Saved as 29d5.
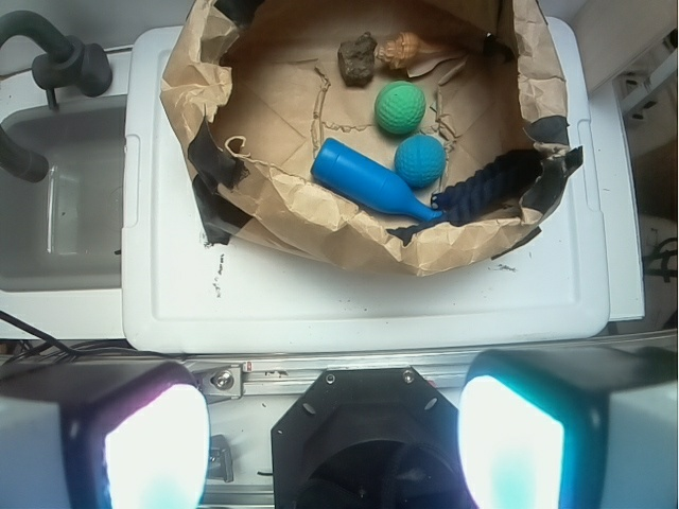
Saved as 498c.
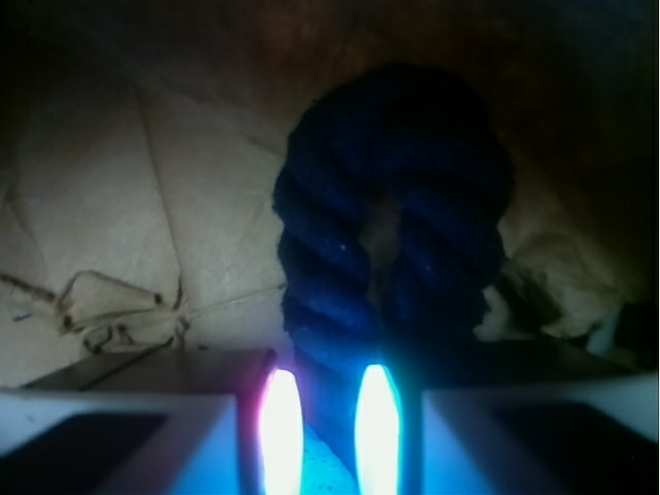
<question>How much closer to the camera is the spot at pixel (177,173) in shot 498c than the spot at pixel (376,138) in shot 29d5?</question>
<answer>8.1 inches</answer>
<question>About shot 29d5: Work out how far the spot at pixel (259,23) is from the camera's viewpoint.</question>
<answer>11.0 inches</answer>
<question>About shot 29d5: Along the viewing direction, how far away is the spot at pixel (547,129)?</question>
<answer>7.3 inches</answer>
